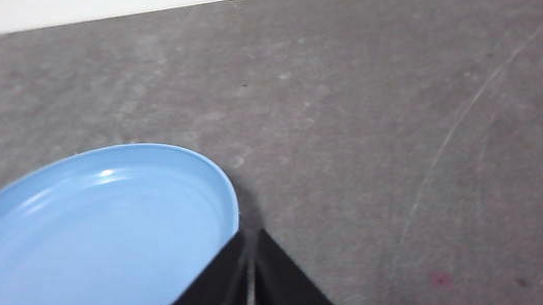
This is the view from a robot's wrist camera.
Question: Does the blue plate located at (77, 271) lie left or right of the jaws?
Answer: left

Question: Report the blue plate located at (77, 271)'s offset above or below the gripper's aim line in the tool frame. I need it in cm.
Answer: Target offset 11 cm down.

